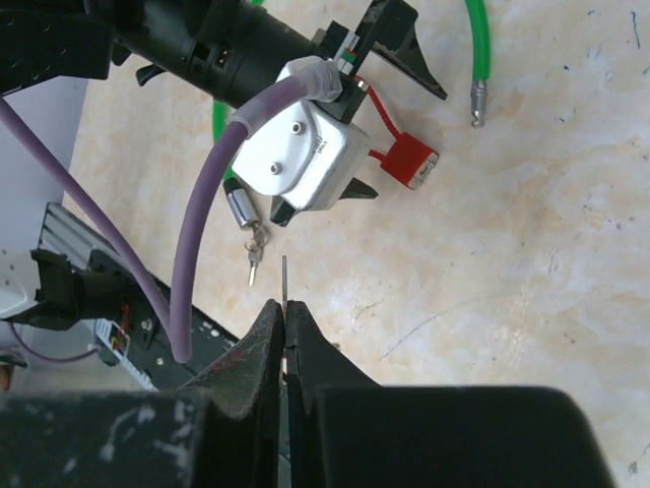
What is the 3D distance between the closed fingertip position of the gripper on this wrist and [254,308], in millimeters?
312

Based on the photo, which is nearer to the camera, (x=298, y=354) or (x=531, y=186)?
(x=298, y=354)

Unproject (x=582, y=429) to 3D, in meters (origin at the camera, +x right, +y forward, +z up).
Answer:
(0.019, 0.033, -0.014)

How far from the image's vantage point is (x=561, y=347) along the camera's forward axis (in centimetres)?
28.9

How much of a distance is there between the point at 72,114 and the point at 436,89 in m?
0.693

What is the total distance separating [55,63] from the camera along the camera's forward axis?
206mm

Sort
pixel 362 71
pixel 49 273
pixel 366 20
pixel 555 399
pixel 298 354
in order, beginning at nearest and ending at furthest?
pixel 555 399 → pixel 298 354 → pixel 366 20 → pixel 362 71 → pixel 49 273

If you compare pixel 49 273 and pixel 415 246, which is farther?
pixel 49 273

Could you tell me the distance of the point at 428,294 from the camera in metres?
0.343

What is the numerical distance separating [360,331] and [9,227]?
0.691 meters

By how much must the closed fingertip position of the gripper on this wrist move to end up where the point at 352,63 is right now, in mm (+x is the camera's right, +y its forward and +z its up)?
(26, 74, 112)

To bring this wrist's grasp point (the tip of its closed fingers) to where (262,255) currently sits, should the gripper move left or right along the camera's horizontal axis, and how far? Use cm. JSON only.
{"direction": "left", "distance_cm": 5.2}

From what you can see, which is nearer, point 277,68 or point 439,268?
point 277,68

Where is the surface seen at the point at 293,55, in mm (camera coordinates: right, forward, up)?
(-18, 241, 104)

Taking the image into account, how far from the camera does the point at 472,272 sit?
12.76 inches

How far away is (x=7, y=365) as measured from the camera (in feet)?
2.648

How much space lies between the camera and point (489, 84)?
1.067 feet

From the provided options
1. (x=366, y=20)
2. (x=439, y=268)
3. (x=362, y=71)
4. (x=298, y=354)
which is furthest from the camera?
(x=362, y=71)

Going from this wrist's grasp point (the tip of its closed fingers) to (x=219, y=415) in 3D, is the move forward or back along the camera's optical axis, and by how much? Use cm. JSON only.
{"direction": "back", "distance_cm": 11.0}

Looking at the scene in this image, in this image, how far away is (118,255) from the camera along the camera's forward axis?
0.607 metres

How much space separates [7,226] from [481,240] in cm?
78.3

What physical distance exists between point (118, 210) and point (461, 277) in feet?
1.656

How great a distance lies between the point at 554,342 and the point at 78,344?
2.145 feet

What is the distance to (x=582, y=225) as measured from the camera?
28.6 centimetres

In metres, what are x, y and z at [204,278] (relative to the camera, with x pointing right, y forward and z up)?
(-0.139, 0.501, -0.039)

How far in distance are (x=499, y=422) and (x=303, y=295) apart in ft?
1.259

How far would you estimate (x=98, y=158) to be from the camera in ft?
2.198
